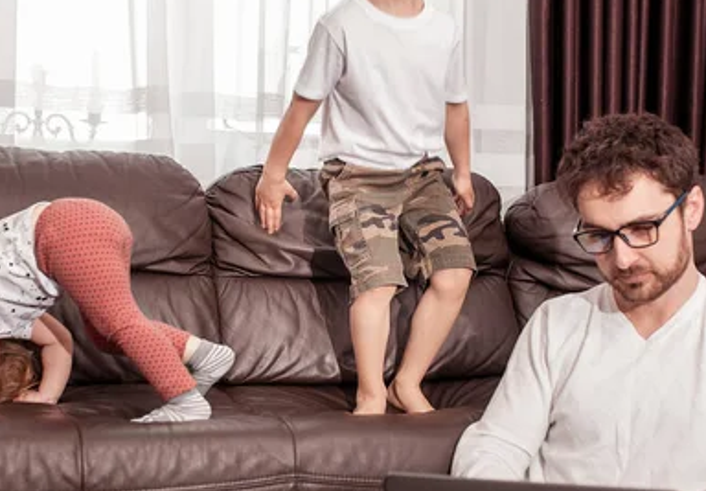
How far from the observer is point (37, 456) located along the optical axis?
2128 mm

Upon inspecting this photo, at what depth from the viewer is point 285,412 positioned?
2519 millimetres

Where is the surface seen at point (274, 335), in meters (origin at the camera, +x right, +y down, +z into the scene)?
(-0.18, 0.21, 3.04)

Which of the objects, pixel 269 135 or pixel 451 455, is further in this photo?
pixel 269 135

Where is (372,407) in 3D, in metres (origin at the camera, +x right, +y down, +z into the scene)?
(0.04, 0.32, 2.65)

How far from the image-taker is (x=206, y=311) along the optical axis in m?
3.04

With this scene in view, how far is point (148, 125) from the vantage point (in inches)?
136

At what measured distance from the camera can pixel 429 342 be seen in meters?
2.76

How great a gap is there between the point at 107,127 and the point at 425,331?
1.15 metres

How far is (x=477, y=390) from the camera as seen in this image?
118 inches

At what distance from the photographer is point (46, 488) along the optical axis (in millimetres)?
2114

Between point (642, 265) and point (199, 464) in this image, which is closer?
point (642, 265)

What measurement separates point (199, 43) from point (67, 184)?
695 millimetres

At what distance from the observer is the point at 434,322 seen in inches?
109

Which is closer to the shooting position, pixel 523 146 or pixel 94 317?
pixel 94 317

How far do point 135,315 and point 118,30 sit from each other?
3.86ft

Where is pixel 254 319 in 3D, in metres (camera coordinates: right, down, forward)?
(-0.23, 0.17, 3.05)

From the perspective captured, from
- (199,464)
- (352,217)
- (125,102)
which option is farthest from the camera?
(125,102)

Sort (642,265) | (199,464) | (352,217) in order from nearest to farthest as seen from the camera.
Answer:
(642,265)
(199,464)
(352,217)

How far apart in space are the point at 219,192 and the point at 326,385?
534 mm

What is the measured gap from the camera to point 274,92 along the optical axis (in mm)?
3568

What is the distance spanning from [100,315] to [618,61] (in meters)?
1.91

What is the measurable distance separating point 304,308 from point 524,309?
1.87 feet
